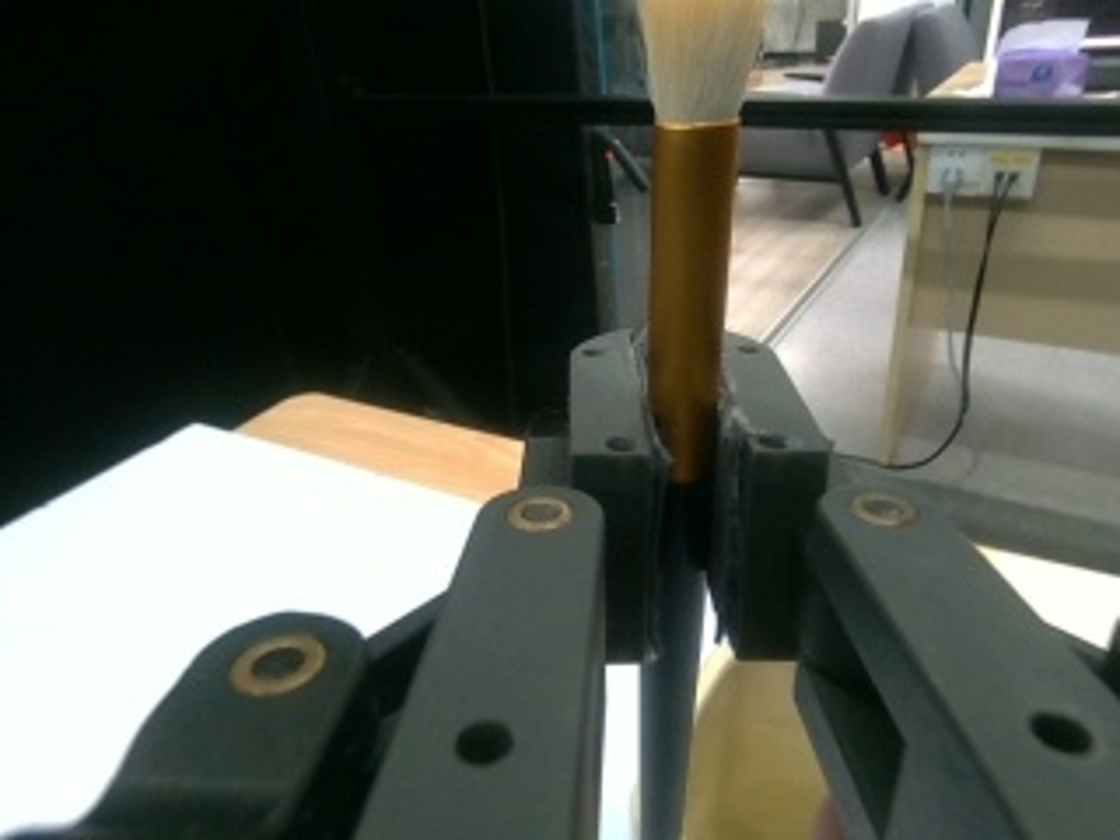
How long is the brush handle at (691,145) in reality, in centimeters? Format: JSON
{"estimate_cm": 4.4}
